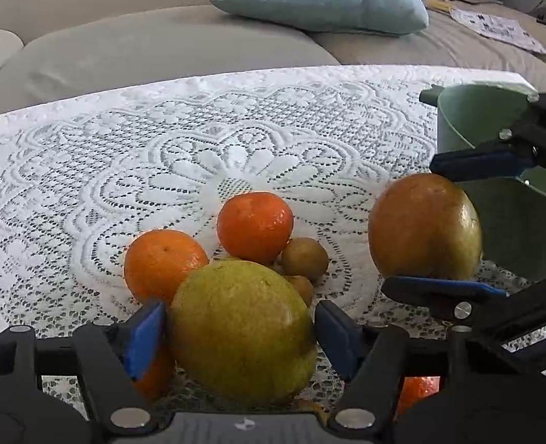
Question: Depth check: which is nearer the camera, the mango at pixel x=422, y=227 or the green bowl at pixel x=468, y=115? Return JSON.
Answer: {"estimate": "mango"}

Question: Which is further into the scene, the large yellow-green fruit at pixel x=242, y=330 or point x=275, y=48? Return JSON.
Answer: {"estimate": "point x=275, y=48"}

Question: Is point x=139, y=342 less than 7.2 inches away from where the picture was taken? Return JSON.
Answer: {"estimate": true}

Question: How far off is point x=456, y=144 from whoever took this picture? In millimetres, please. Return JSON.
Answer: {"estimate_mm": 216}

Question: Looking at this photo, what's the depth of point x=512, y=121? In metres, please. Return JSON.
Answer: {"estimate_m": 0.299}

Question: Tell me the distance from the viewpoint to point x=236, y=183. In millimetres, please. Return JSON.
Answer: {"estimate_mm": 302}

